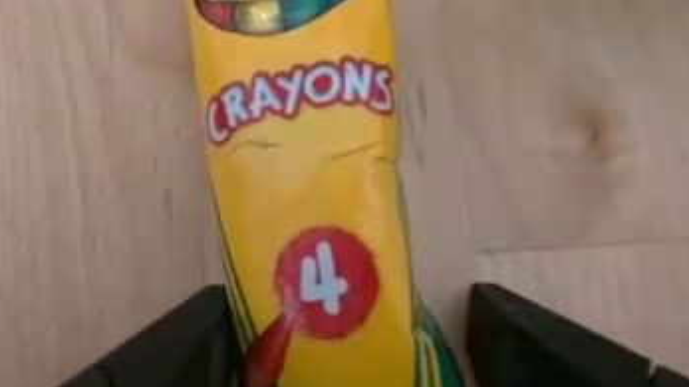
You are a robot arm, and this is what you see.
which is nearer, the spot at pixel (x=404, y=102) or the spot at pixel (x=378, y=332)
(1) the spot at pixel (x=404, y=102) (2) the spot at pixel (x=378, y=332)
2

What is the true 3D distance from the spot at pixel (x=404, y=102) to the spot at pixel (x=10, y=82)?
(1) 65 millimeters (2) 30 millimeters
1

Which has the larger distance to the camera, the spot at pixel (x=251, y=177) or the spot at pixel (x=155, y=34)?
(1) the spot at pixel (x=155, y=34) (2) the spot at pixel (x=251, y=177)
1

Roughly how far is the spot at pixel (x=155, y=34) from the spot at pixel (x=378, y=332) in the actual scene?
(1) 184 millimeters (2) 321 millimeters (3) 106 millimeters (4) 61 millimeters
4

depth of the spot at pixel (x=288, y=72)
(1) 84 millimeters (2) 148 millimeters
1

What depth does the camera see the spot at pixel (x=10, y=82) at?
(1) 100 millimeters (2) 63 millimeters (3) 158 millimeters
1

